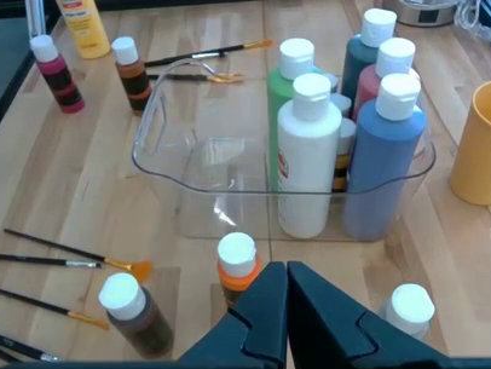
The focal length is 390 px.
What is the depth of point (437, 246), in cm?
38.4
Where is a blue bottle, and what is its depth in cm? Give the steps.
Location: (391, 120)
Edges: (355, 147), (409, 166)
Span in pixels = √((409 − 355)² + (166 − 147)²) = 57 px
True span ≈ 4.4 cm
Distance from the camera = focal length × true span ÷ span in pixels = 390 × 4.4 ÷ 57 = 30.1 cm
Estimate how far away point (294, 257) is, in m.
0.386
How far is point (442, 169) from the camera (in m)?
0.443
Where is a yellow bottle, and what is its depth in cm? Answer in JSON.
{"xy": [97, 50], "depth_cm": 61.4}
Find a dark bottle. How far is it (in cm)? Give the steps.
Location: (134, 315)
Edges: (121, 331), (152, 301)
Span in pixels = √((152 − 121)² + (331 − 301)²) = 43 px
True span ≈ 2.9 cm
Distance from the camera = focal length × true span ÷ span in pixels = 390 × 2.9 ÷ 43 = 26.3 cm
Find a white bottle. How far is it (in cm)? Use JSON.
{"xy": [310, 115], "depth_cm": 28.0}
